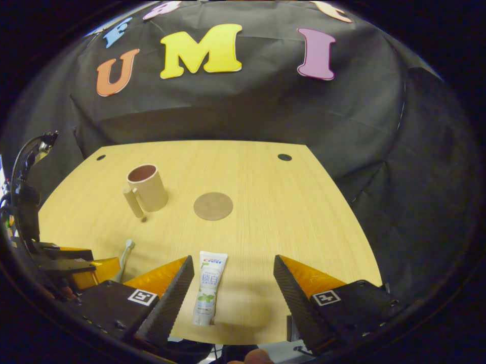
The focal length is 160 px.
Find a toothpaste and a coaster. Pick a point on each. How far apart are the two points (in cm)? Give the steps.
Toothpaste: at (212, 259), depth ≈ 25.0 cm
Coaster: at (214, 205), depth ≈ 37.8 cm
Offset in the image plane ≈ 9.1 cm
Depth offset = 37.8 - 25.0 = 12.8 cm
Total distance = √(offset in the image plane² + depth offset²) = √(9.1² + 12.8²) = 15.7 cm
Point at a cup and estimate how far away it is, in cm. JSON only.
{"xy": [151, 190], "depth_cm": 32.5}
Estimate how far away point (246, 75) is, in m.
0.526
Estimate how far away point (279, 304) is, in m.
0.190
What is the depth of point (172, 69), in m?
0.495
